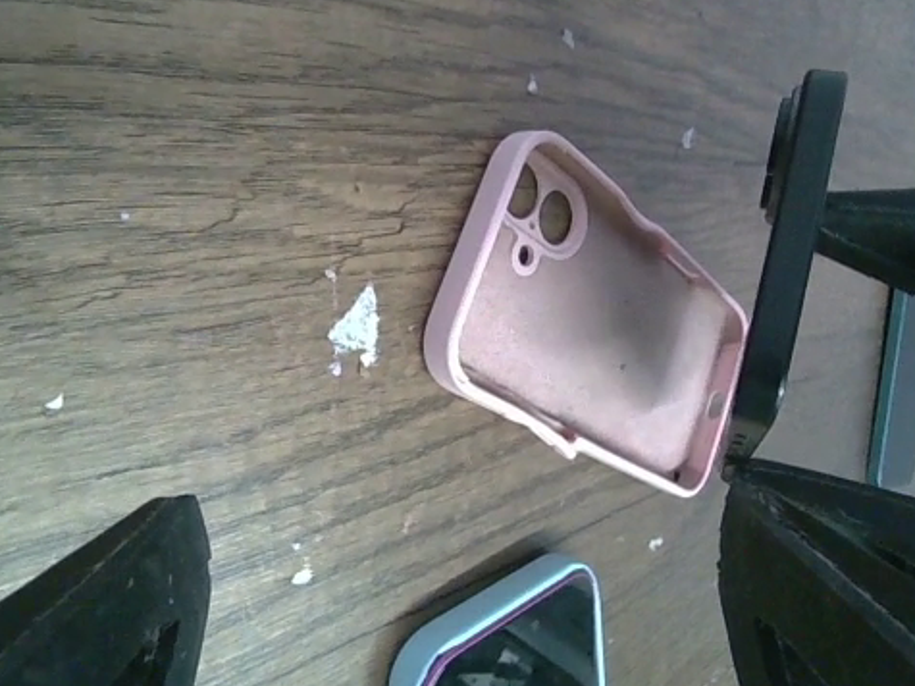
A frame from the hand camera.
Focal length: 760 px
The fingertips would draw even with the phone @ 517,650 after a forward move of 7.3 cm.
The fingertips would draw even with the pink case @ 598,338 after a forward move of 14.1 cm.
To point right at the phone @ 517,650, I need to shift 1.6 cm right and 11.4 cm down.
In this image, the pink case sits on the gripper's right.
